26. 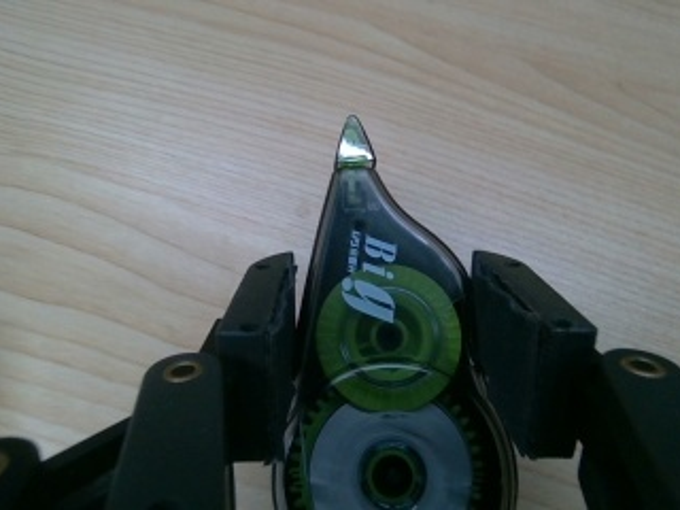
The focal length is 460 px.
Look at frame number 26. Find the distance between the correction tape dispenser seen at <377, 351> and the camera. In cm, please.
The camera is 8.5cm from the correction tape dispenser seen at <377, 351>.
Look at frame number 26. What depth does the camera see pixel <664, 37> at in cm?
It's about 17.3cm away.
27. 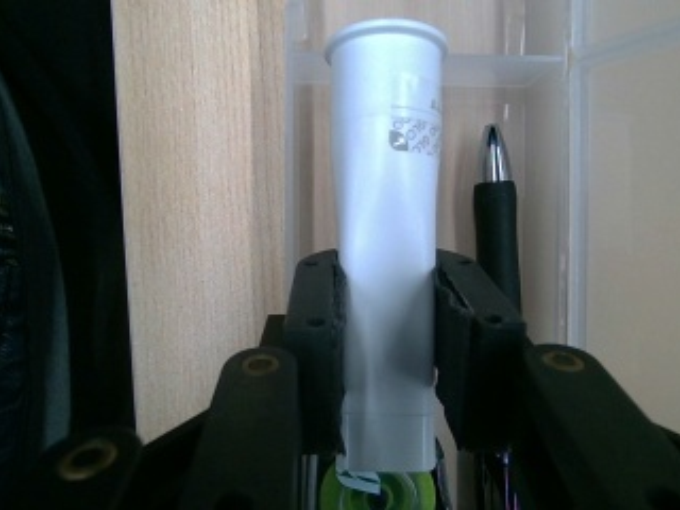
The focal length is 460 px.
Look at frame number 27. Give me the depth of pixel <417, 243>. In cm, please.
8.4cm, roughly.
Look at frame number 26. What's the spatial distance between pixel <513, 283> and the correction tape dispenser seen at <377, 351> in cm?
Close to 2.7cm.
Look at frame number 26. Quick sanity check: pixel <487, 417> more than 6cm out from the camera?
yes
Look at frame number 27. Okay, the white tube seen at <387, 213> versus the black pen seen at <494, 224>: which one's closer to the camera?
Going with the white tube.
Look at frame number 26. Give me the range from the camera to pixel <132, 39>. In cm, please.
That's 17.7cm.
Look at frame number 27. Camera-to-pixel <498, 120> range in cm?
It's roughly 13.4cm from the lens.
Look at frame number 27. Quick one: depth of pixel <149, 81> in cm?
Its depth is about 13.0cm.
